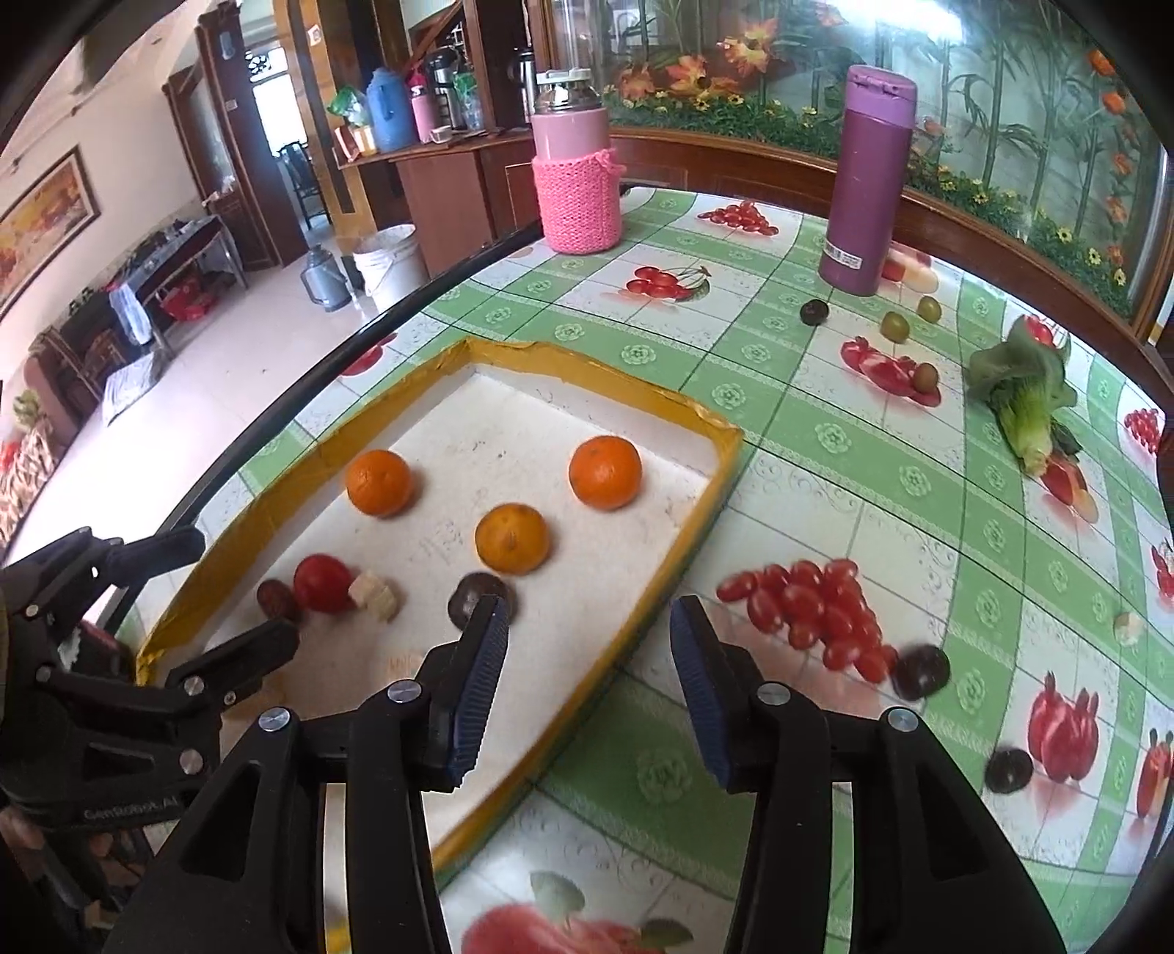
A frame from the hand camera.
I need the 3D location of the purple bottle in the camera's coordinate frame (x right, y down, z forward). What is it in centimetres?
(24.2, -24.8, 24.1)
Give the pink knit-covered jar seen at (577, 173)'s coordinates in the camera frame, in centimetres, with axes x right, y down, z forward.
(-0.5, -27.0, 31.8)
